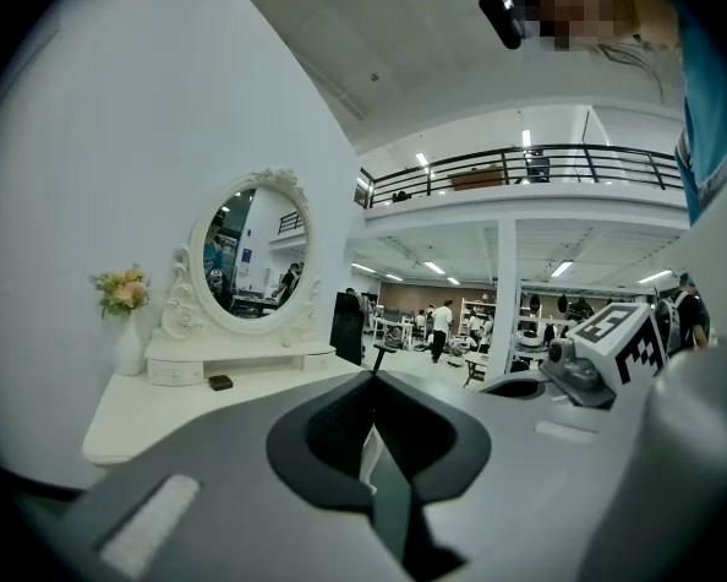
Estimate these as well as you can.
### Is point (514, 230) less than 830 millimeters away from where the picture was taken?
No

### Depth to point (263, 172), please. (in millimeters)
~622 millimeters

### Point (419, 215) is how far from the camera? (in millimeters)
~2747 millimeters

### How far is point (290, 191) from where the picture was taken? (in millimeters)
~740 millimeters

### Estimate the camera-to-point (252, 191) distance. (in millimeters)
~646 millimeters

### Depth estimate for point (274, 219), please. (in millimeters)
~750 millimeters

